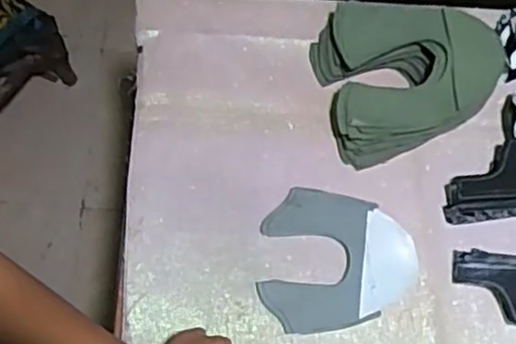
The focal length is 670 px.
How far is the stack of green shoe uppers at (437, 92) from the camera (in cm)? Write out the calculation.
Edge pixels: (310, 65), (506, 65)
True size ≈ 21.5 cm
Size in the image = 506 − 310 = 196 px
Distance = focal length × true size / size in the image = 670 × 21.5 / 196 = 73.5 cm
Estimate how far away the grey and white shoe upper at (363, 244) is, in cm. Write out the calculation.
Edge pixels: (256, 283), (413, 282)
True size ≈ 16.4 cm
Size in the image = √((413 − 256)² + (283 − 282)²) = 157 px
Distance = focal length × true size / size in the image = 670 × 16.4 / 157 = 70.0 cm
